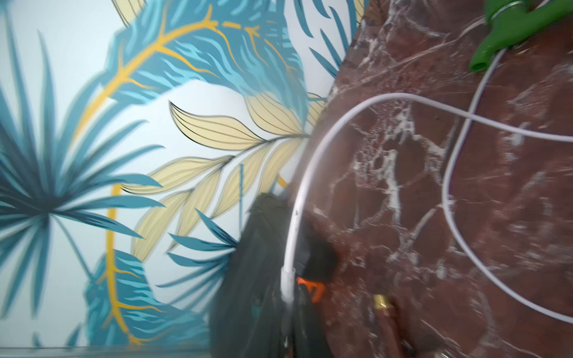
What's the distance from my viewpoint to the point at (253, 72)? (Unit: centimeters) It's 49.3 centimeters away.
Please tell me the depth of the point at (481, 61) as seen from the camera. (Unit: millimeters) Depth: 248 millimeters.
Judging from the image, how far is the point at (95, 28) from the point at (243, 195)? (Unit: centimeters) Best guess: 42.5 centimeters.
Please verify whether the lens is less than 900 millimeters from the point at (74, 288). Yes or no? Yes
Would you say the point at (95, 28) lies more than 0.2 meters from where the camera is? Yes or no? Yes
